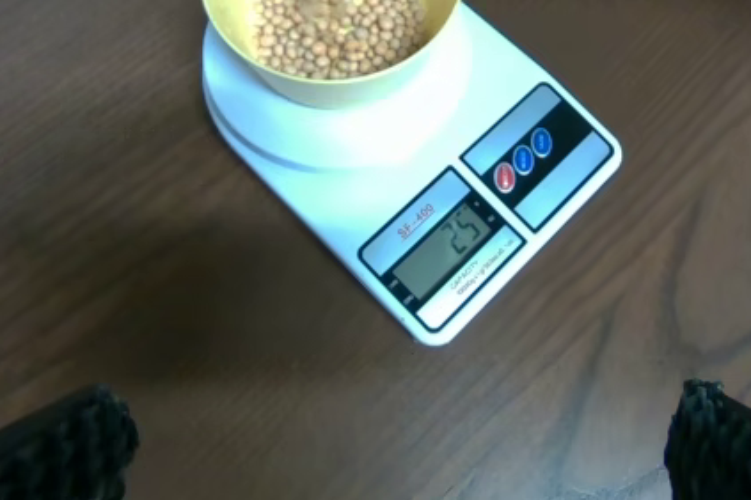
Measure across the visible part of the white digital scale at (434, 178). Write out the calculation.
Physical size ≈ 14.9 cm
Edges: (298, 215), (488, 25)
Size in the image = √((488 - 298)² + (215 - 25)²) = 269 px
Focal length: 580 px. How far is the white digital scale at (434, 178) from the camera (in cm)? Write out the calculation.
Depth = focal length · physical size / size in the image = 580 · 14.9 / 269 = 32.1 cm
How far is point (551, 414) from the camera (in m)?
0.28
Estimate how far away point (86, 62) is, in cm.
33.7
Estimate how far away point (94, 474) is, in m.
0.09
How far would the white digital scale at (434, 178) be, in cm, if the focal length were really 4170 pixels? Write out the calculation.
Depth = focal length · physical size / size in the image = 4170 · 14.9 / 269 = 231.0 cm
